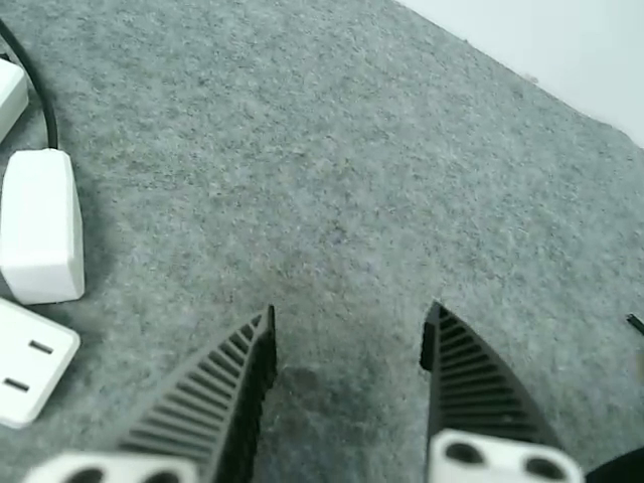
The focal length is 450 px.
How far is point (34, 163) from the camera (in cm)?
15.9
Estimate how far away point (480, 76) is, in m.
0.399
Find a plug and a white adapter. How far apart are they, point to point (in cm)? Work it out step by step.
Plug: pixel (14, 100), depth ≈ 17.9 cm
White adapter: pixel (41, 221), depth ≈ 14.7 cm
Gap across the image ≈ 5.8 cm
Depth gap = 17.9 - 14.7 = 3.2 cm
Total distance = √(gap across the image² + depth gap²) = √(5.8² + 3.2²) = 6.6 cm
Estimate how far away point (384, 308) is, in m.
0.228
